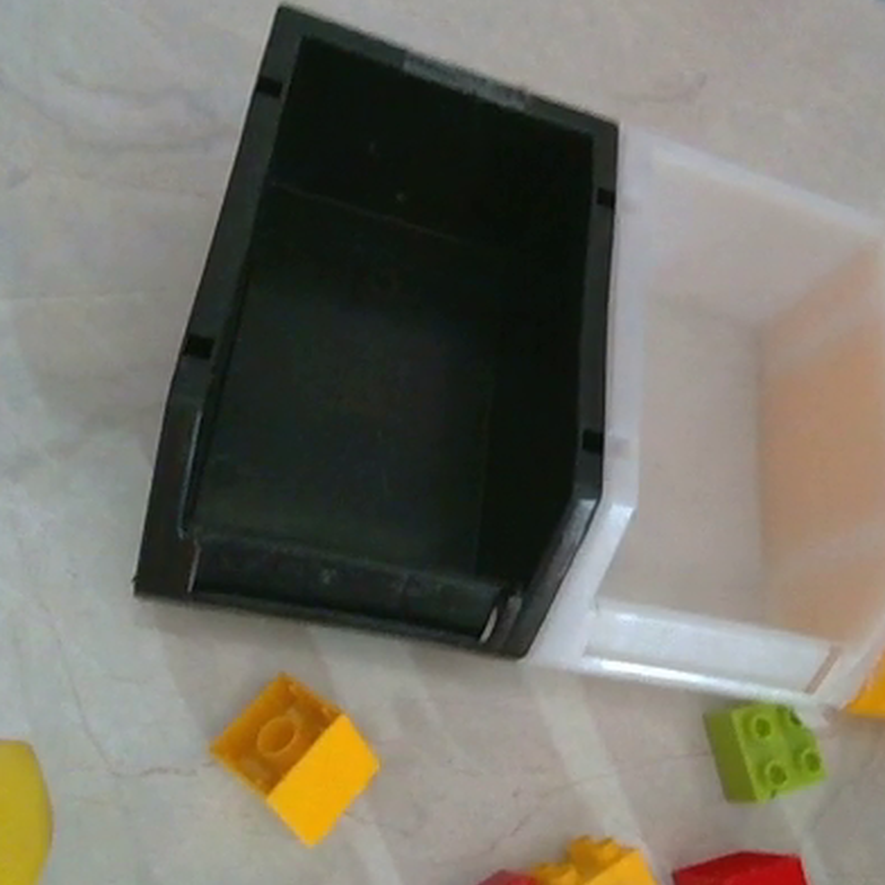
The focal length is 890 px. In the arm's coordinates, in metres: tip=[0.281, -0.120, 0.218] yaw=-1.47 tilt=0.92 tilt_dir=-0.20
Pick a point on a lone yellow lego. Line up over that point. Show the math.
Lone yellow lego: at (296, 755)
Spot straight below the gripper: (237, 817)
Error right in the picture ~ 0.012 m
Error up in the picture ~ 0.017 m
Picture right, in the arm's axes = (cos(yaw), sin(yaw)) = (cos(-1.47), sin(-1.47)) = (0.101, -0.995)
Picture up, in the arm's axes = (-sin(yaw), cos(yaw)) = (0.995, 0.101)
Move = error right * picture right + error up * picture up = 0.012 * (0.101, -0.995) + 0.017 * (0.995, 0.101) = (0.018, -0.010) m
Goal = tip + move = (0.281, -0.120) + (0.018, -0.010) = (0.299, -0.130) m
Distance to move = sqrt(0.018**2 + (-0.010)**2) = 0.021 m
Lined up before the move (within 0.02 m)? 0.021 >= 0.02, so no
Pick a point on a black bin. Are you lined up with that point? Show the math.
Black bin: at (371, 585)
Spot straight below the gripper: (237, 817)
Error right in the picture ~ 0.027 m
Error up in the picture ~ 0.064 m
Picture right, in the arm's axes = (cos(yaw), sin(yaw)) = (cos(-1.47), sin(-1.47)) = (0.101, -0.995)
Picture up, in the arm's axes = (-sin(yaw), cos(yaw)) = (0.995, 0.101)
Move = error right * picture right + error up * picture up = 0.027 * (0.101, -0.995) + 0.064 * (0.995, 0.101) = (0.066, -0.020) m
Goal = tip + move = (0.281, -0.120) + (0.066, -0.020) = (0.347, -0.140) m
Distance to move = sqrt(0.066**2 + (-0.020)**2) = 0.069 m
Lined up (within 0.02 m)? 0.069 >= 0.02, so no
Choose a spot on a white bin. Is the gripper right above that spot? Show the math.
White bin: at (710, 653)
Spot straight below the gripper: (237, 817)
Error right in the picture ~ 0.142 m
Error up in the picture ~ 0.050 m
Picture right, in the arm's axes = (cos(yaw), sin(yaw)) = (cos(-1.47), sin(-1.47)) = (0.101, -0.995)
Picture up, in the arm's axes = (-sin(yaw), cos(yaw)) = (0.995, 0.101)
Move = error right * picture right + error up * picture up = 0.142 * (0.101, -0.995) + 0.050 * (0.995, 0.101) = (0.064, -0.136) m
Goal = tip + move = (0.281, -0.120) + (0.064, -0.136) = (0.345, -0.256) m
Distance to move = sqrt(0.064**2 + (-0.136)**2) = 0.150 m
Lined up (within 0.02 m)? 0.150 >= 0.02, so no
